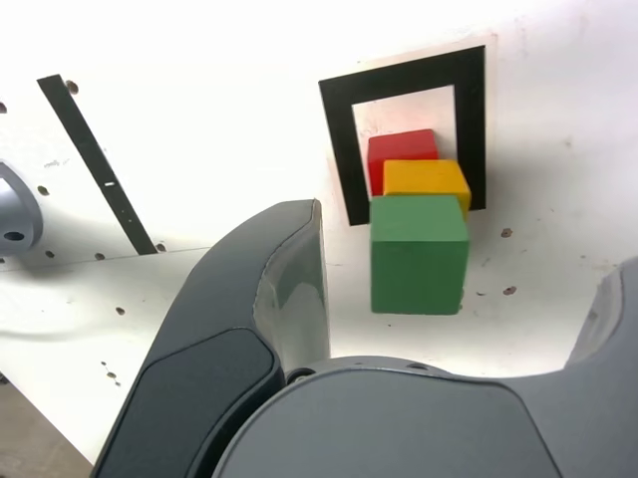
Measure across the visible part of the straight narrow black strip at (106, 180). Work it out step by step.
True size: about 14.9 cm
Edge pixels: (47, 77), (148, 253)
Apparent size = sqrt((148 - 47)^2 + (253 - 77)^2) = 203 px
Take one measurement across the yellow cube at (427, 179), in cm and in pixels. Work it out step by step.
True size: about 4.8 cm
Edge pixels: (384, 166), (470, 193)
Apparent size = sqrt((470 - 384)^2 + (193 - 166)^2) = 90 px
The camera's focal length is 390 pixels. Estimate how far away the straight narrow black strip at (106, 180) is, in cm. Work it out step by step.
Distance = focal length * true size / apparent size = 390 * 14.9 / 203 = 28.6 cm
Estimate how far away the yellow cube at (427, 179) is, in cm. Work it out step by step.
Distance = focal length * true size / apparent size = 390 * 4.8 / 90 = 20.8 cm
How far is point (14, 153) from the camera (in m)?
0.30
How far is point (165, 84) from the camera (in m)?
0.26
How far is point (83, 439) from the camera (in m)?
0.56
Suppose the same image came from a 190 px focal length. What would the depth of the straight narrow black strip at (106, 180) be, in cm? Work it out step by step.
Distance = focal length * true size / apparent size = 190 * 14.9 / 203 = 13.9 cm
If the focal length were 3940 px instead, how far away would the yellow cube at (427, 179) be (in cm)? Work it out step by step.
Distance = focal length * true size / apparent size = 3940 * 4.8 / 90 = 210.1 cm
